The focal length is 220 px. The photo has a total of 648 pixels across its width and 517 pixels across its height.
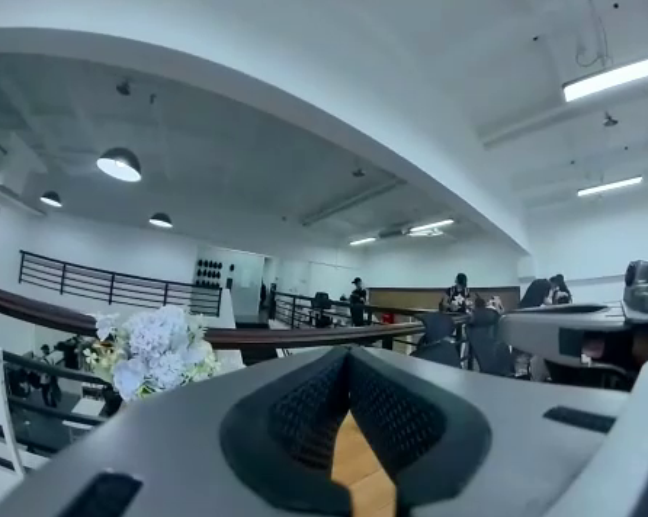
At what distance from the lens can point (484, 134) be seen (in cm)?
239.3

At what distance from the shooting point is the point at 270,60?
90.8 centimetres

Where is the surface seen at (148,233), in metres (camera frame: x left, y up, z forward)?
(4.496, 0.571, 4.900)

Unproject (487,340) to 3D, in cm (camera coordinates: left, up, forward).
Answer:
(-144.9, -77.5, 163.1)

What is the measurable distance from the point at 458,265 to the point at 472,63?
4303 mm

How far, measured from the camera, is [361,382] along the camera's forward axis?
9.8 centimetres

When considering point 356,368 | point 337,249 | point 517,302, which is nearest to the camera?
point 356,368

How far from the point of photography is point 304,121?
115.3 centimetres

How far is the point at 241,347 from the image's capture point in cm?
84.0

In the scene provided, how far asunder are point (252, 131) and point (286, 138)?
1.845 feet

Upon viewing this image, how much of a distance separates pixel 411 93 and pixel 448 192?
1.005 m

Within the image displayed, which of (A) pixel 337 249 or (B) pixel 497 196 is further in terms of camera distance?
(A) pixel 337 249

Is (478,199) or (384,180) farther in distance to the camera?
(384,180)

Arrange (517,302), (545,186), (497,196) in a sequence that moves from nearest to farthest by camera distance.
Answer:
(497,196) < (545,186) < (517,302)

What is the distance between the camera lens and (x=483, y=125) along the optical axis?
7.514 feet

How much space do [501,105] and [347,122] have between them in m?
2.505

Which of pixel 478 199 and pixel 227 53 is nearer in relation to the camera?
pixel 227 53

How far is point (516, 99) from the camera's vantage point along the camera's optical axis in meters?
1.719

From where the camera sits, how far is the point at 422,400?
6.3 cm

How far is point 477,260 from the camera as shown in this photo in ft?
14.550

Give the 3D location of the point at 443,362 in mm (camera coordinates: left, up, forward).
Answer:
(-645, -586, 1057)

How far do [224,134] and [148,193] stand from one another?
2.972m

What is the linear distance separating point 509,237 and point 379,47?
325.7 centimetres
